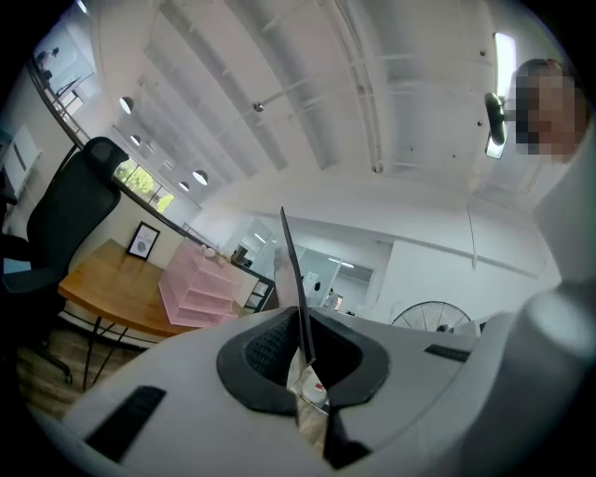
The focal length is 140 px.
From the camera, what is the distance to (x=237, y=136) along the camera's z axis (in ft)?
10.662

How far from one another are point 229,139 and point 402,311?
534.0 cm

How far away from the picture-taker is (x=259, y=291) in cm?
165.2

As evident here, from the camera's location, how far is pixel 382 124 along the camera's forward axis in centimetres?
144.9

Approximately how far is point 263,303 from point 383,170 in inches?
111.29

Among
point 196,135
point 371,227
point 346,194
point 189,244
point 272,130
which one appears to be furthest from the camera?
point 196,135

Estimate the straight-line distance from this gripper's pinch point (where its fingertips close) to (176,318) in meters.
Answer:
0.586

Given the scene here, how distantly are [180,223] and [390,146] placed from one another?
7582 mm

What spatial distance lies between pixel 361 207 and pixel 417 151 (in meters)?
1.322

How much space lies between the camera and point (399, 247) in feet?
4.975

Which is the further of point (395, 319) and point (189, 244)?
point (395, 319)

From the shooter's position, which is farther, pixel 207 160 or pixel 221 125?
pixel 207 160

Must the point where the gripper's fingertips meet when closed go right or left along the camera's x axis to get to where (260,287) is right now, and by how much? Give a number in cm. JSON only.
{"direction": "left", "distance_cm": 48.8}

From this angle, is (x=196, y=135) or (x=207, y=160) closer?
(x=196, y=135)

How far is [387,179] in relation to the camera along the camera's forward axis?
2055mm

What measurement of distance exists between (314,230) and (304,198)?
203.3cm

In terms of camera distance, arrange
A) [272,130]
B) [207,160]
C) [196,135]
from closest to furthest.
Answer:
[272,130] < [196,135] < [207,160]

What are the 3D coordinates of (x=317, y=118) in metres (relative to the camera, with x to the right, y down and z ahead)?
(0.336, -2.213, 2.135)

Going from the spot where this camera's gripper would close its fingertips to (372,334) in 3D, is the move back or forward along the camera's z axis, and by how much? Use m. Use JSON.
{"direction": "back", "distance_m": 0.049}

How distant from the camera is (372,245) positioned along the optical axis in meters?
3.642

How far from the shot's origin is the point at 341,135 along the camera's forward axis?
7.296 feet

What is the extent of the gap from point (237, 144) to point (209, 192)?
3.388 metres

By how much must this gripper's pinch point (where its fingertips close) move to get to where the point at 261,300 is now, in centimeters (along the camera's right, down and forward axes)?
(-49.4, 75.1, 158.5)

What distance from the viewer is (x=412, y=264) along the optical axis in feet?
4.427

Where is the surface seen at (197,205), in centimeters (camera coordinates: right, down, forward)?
(-488.3, -158.6, 586.8)

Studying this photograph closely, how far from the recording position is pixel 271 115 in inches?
96.34

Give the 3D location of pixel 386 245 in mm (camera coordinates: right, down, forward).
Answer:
(2379, 199, 3446)
